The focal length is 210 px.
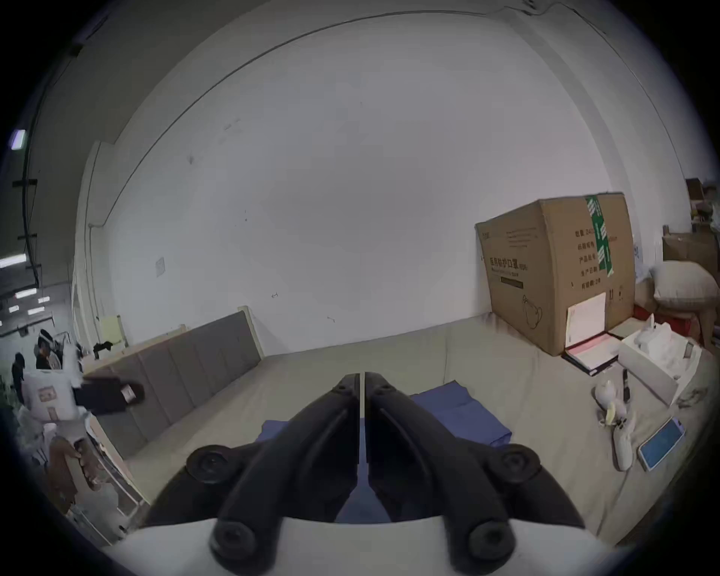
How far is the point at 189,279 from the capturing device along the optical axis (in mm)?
1437

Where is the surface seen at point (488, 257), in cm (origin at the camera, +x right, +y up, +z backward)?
(65.7, 15.9, -95.2)

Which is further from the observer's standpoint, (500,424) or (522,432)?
(500,424)

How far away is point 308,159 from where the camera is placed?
44.41 inches

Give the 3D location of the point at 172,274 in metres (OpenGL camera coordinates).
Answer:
(-1.760, 0.128, -1.486)

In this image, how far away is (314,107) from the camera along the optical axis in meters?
1.062

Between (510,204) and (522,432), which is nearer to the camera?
(522,432)

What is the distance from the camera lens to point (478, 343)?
2.517 ft

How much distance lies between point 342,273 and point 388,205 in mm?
456

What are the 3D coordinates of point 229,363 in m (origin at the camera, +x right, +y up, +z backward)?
(-0.752, -0.432, -1.033)

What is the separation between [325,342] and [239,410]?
66.9cm

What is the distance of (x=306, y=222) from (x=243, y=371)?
980 millimetres

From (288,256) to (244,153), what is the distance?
34.76 inches

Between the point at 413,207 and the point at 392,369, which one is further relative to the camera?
the point at 413,207

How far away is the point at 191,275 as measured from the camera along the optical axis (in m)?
1.425

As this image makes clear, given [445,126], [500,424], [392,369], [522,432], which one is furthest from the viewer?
[445,126]

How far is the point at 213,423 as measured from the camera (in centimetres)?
58.4

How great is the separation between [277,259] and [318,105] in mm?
1079

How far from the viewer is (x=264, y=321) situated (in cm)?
133.5

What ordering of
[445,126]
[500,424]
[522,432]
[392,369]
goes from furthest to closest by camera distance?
[445,126] → [392,369] → [500,424] → [522,432]

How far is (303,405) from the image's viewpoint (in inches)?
25.97

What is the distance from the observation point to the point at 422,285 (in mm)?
1119

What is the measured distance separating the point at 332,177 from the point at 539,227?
105.4 centimetres
